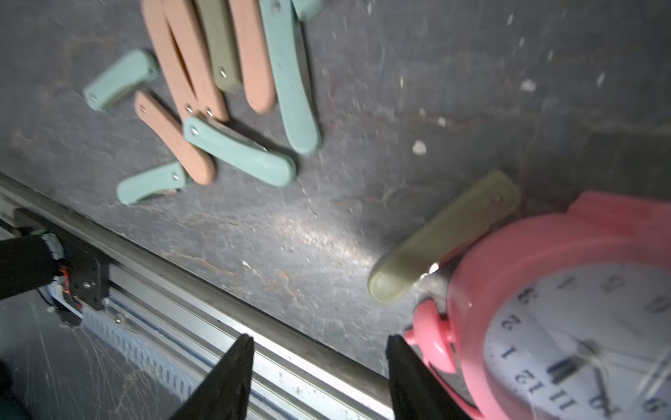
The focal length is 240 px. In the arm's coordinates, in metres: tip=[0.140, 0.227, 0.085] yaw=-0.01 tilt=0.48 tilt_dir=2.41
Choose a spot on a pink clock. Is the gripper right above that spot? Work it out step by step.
Pink clock: pixel (566, 320)
Where the gripper would land: (365, 270)
Error right in the picture ≈ 0.094 m
Error up in the picture ≈ 0.007 m, after correcting for the viewing angle (in raw pixels, the point is below the landing spot)
Picture right, in the arm's axes = (cos(yaw), sin(yaw)) = (cos(-0.01), sin(-0.01)) = (1.000, -0.010)
Picture up, in the arm's axes = (-sin(yaw), cos(yaw)) = (0.010, 1.000)
Move = error right × picture right + error up × picture up = 0.094 × (1.000, -0.010) + 0.007 × (0.010, 1.000) = (0.094, 0.006) m
New position = tip + move = (0.140, 0.227) + (0.094, 0.006) = (0.234, 0.233) m
Distance to move = √(0.094² + 0.006²) = 0.094 m
Lined up (within 0.02 m)? 0.094 ≥ 0.02, so no
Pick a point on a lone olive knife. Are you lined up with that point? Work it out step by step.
Lone olive knife: pixel (444, 236)
Where the gripper would land: (365, 270)
Error right in the picture ≈ 0.049 m
Error up in the picture ≈ 0.028 m
Picture right, in the arm's axes = (cos(yaw), sin(yaw)) = (cos(-0.01), sin(-0.01)) = (1.000, -0.010)
Picture up, in the arm's axes = (-sin(yaw), cos(yaw)) = (0.010, 1.000)
Move = error right × picture right + error up × picture up = 0.049 × (1.000, -0.010) + 0.028 × (0.010, 1.000) = (0.049, 0.028) m
New position = tip + move = (0.140, 0.227) + (0.049, 0.028) = (0.189, 0.255) m
Distance to move = √(0.049² + 0.028²) = 0.056 m
Lined up (within 0.02 m)? 0.056 ≥ 0.02, so no
